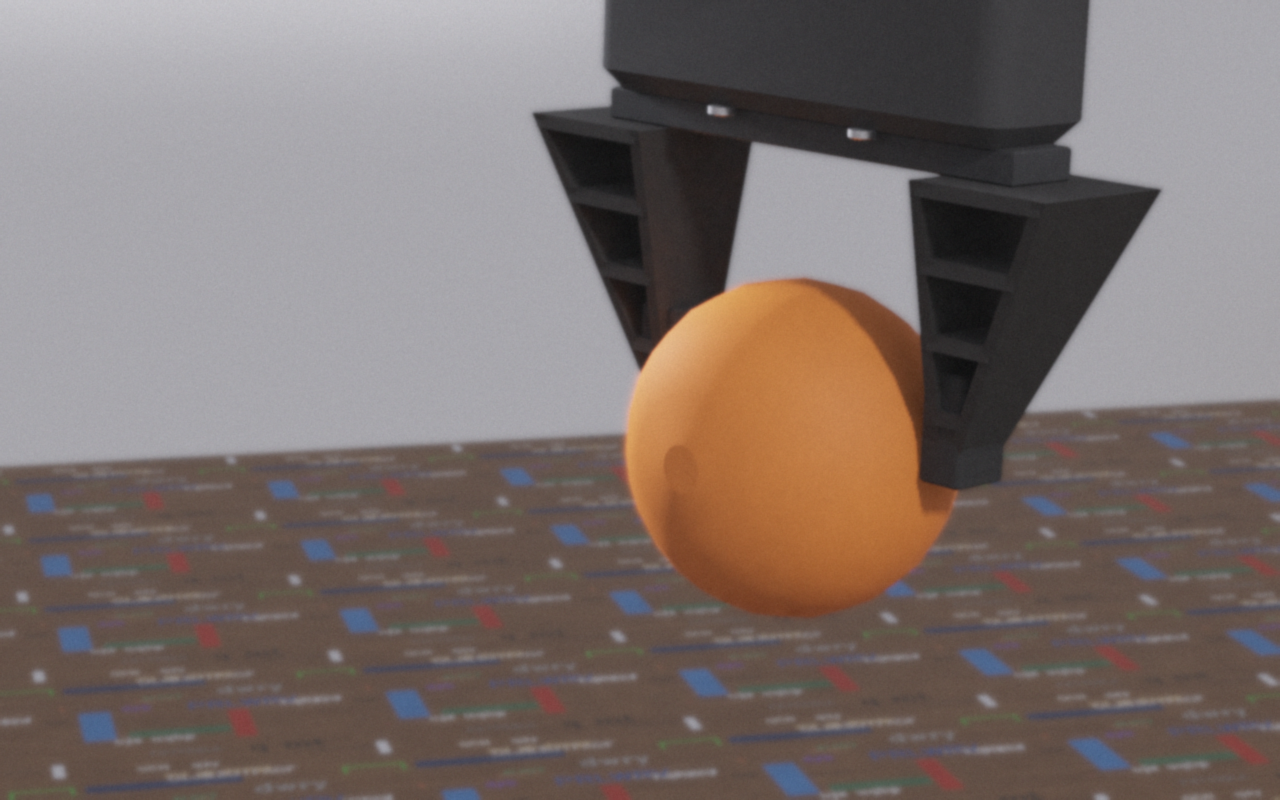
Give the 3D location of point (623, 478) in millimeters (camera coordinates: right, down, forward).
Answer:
(-25, 119, 4663)

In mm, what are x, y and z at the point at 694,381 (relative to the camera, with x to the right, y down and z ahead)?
(9, -3, 533)

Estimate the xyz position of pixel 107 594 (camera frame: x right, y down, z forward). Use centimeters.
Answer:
(-69.7, 25.4, 402.5)

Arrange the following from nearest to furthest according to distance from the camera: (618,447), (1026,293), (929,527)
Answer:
(1026,293)
(929,527)
(618,447)

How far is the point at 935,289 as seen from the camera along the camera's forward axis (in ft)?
1.699

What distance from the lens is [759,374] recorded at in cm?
52.7

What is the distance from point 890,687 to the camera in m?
3.643

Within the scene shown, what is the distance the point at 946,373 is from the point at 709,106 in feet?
0.220

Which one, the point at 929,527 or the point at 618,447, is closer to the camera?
the point at 929,527

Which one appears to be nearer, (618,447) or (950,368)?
(950,368)

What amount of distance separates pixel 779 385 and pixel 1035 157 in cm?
5.9

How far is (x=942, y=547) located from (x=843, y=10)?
378.2cm

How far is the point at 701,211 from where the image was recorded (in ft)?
1.879

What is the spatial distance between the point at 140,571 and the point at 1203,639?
1.408 meters

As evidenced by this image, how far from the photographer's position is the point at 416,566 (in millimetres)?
4166

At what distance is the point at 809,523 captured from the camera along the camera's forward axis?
0.526 m

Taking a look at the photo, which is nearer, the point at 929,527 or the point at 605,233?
the point at 929,527

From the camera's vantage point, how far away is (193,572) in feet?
13.557

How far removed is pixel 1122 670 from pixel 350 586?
3.383 ft

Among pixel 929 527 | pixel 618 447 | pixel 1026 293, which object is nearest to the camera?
pixel 1026 293

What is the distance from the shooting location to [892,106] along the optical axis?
0.515m

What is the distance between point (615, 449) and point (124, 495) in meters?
0.787

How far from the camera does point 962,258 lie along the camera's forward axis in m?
0.517
